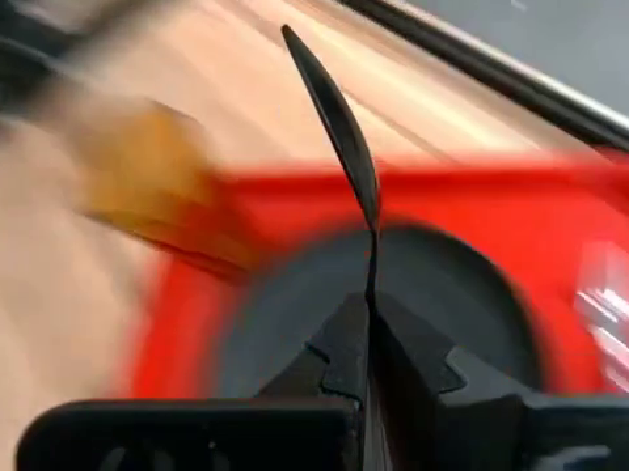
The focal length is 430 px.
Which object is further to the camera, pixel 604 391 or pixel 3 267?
pixel 3 267

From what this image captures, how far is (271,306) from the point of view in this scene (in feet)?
1.219

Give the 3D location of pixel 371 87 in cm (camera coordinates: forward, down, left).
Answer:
(48.2, -17.0, -6.6)

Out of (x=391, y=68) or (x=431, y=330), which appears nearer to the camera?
(x=431, y=330)

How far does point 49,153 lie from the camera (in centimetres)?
58.2

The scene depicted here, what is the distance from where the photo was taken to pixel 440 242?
34.0cm

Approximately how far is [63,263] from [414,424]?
516 millimetres

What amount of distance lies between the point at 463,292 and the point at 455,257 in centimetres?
2.9

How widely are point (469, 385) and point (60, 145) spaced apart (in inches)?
25.72

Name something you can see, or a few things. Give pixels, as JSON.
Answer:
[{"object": "dark spoon", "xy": [336, 118]}]

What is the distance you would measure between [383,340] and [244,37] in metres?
0.590

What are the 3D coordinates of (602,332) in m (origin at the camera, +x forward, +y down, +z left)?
(0.310, 0.074, -0.218)

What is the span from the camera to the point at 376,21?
20.70 inches

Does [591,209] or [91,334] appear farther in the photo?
[91,334]

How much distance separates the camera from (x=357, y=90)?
0.486 m

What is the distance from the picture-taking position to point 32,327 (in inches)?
18.06

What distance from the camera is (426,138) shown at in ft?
1.419

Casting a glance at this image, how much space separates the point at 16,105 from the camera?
647 mm
